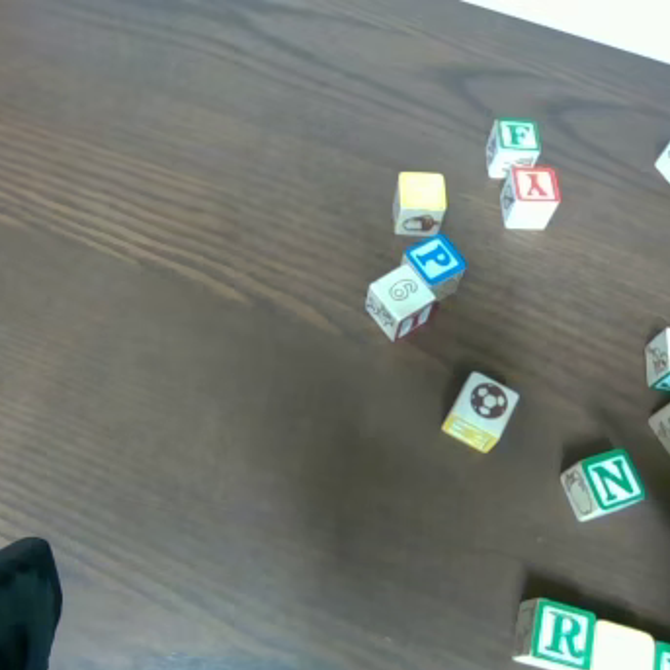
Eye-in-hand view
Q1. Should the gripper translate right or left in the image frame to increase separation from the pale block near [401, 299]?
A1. left

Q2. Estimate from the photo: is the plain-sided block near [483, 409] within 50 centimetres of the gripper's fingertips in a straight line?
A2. yep

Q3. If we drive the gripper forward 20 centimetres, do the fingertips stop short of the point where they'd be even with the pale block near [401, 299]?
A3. yep

